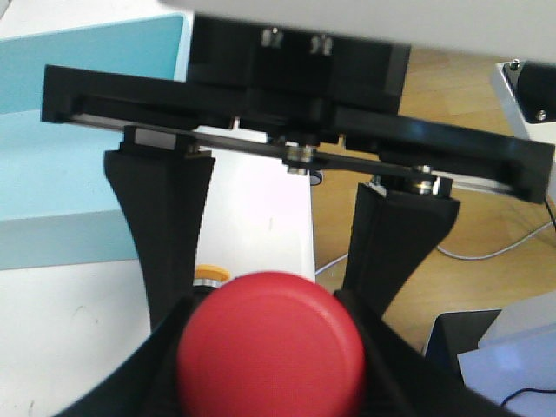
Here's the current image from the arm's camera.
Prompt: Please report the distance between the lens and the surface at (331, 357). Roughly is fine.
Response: approx. 3 in

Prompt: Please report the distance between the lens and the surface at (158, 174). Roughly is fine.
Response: approx. 5 in

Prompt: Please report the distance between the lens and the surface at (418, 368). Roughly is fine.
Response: approx. 3 in

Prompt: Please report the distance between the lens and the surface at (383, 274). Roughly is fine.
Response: approx. 5 in

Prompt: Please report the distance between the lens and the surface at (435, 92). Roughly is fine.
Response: approx. 62 in

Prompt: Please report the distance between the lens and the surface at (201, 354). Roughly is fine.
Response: approx. 3 in

